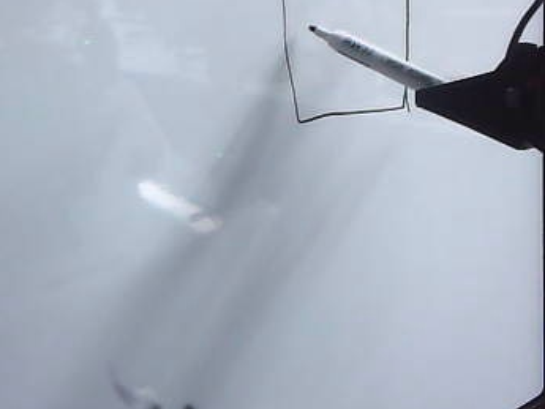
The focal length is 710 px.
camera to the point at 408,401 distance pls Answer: The distance from the camera to the point at 408,401 is 0.715m.
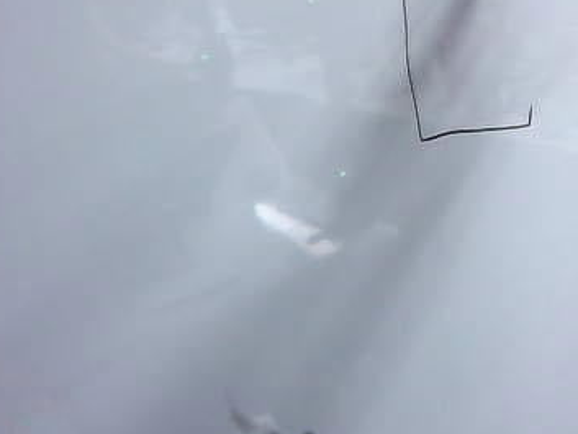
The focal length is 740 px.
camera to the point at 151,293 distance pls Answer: The distance from the camera to the point at 151,293 is 0.483m.
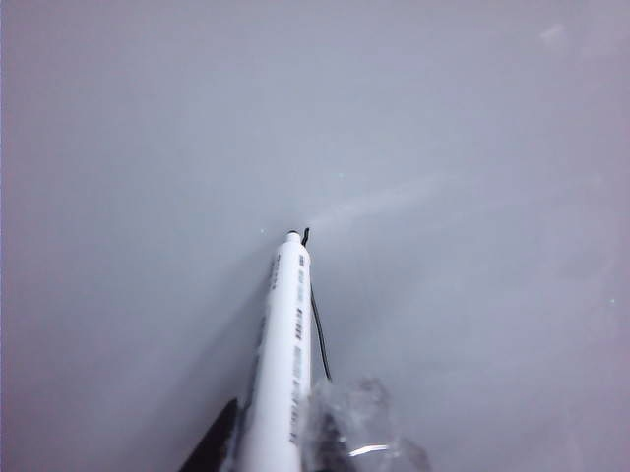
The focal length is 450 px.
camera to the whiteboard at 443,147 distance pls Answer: The distance from the camera to the whiteboard at 443,147 is 0.165m.
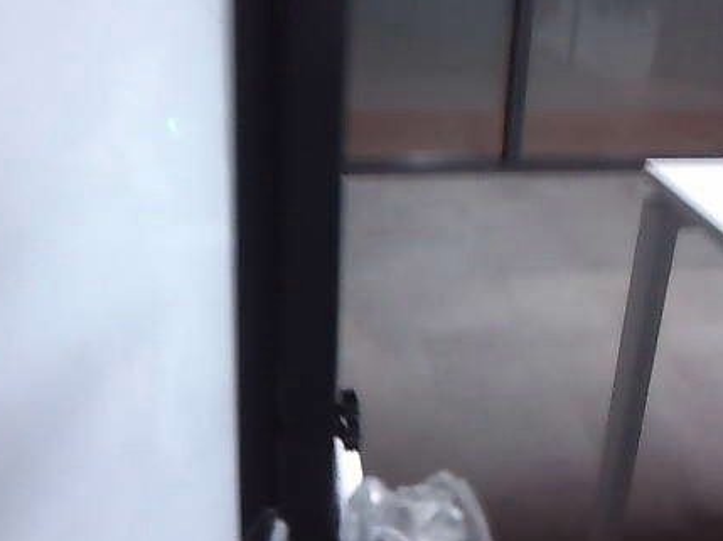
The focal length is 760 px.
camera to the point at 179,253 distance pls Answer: The distance from the camera to the point at 179,253 is 0.270m.
